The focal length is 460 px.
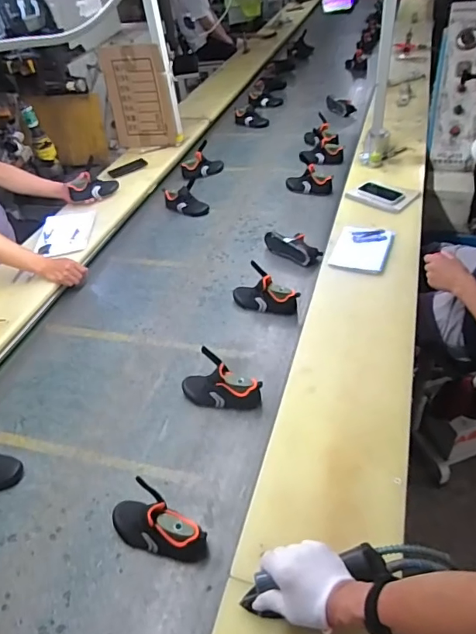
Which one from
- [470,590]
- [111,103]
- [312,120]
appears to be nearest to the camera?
[470,590]

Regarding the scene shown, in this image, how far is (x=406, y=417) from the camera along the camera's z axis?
3.075 feet

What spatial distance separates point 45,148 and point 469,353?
6.607 ft

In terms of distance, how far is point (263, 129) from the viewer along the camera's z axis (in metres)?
2.375

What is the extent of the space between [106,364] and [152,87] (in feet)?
4.830

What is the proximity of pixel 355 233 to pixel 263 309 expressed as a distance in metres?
0.413

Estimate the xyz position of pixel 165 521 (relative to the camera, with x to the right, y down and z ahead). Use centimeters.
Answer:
(-12.9, 36.5, 81.8)

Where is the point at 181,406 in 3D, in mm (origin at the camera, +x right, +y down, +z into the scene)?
(-133, 212, 1086)

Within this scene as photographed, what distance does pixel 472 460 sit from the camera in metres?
1.574

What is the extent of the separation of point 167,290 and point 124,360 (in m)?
0.308

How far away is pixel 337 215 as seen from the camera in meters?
1.599

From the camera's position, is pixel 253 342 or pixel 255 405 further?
pixel 253 342

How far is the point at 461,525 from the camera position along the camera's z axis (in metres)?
1.496

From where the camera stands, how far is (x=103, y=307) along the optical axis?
139.7cm

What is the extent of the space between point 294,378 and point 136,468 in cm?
39.7

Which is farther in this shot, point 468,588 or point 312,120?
point 312,120

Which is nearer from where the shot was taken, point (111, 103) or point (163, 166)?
point (163, 166)

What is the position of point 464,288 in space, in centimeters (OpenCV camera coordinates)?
(56.3, -7.0, 113.7)

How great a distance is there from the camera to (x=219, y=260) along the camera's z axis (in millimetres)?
1527

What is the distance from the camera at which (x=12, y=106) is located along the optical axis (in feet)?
7.329

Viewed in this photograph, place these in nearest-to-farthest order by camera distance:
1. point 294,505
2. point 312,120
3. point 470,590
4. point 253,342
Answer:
point 470,590 < point 294,505 < point 253,342 < point 312,120

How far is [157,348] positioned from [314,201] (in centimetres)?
93.9

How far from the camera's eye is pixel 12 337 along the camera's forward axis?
128.4 cm
